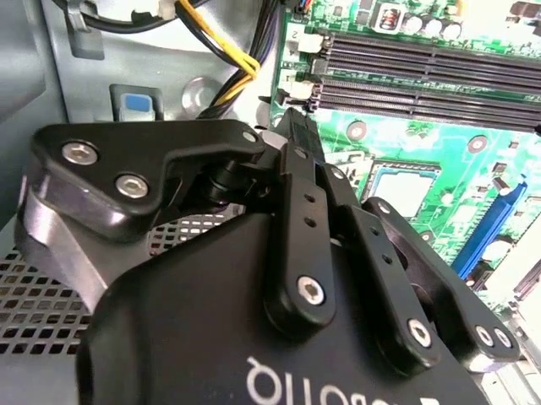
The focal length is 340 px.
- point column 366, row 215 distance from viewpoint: 11 cm.
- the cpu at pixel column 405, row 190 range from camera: 21 cm.
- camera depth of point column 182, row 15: 11 cm.
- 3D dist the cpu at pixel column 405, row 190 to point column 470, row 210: 6 cm.
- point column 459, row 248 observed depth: 25 cm.
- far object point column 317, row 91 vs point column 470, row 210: Point column 470, row 210.
